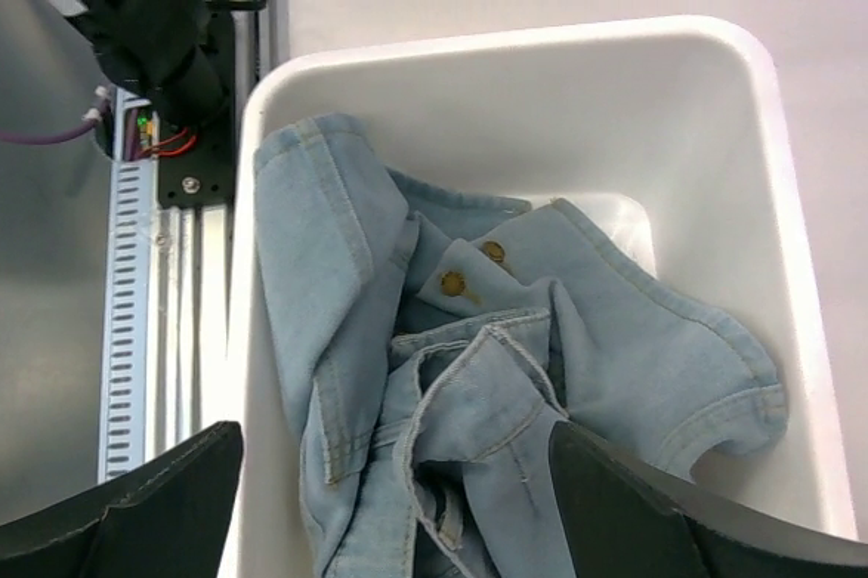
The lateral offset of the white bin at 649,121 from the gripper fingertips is 16 centimetres right.
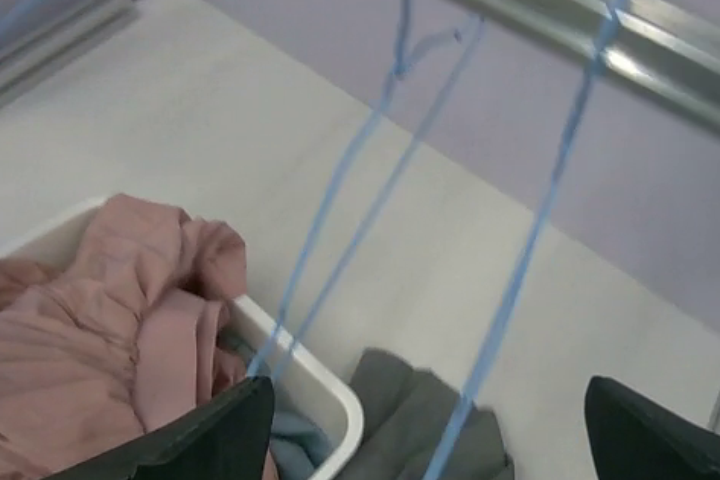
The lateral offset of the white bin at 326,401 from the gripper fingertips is 9 centimetres left.
